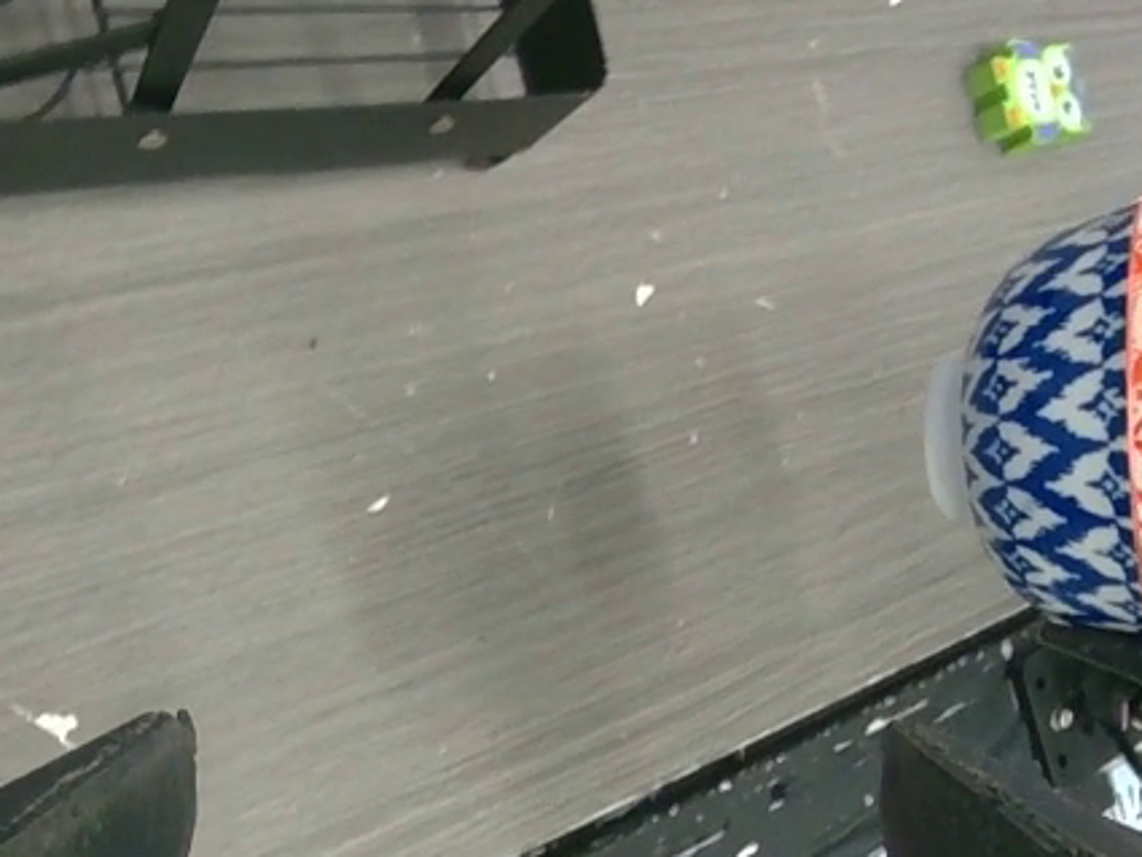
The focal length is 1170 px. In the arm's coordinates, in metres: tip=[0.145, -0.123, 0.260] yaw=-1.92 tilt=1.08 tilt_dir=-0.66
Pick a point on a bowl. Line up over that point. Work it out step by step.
Bowl: at (1054, 404)
Where the gripper would land: (146, 733)
Error right in the picture: about 0.158 m
Error up in the picture: about 0.075 m
Picture right, in the arm's axes = (cos(yaw), sin(yaw)) = (cos(-1.92), sin(-1.92)) = (-0.342, -0.940)
Picture up, in the arm's axes = (-sin(yaw), cos(yaw)) = (0.940, -0.342)
Move = error right * picture right + error up * picture up = 0.158 * (-0.342, -0.940) + 0.075 * (0.940, -0.342) = (0.016, -0.174) m
New position = tip + move = (0.145, -0.123) + (0.016, -0.174) = (0.161, -0.297) m
Length of the move = sqrt(0.016^2 + (-0.174)^2) = 0.175 m
Lined up already (within 0.02 m)? 0.175 >= 0.02, so no
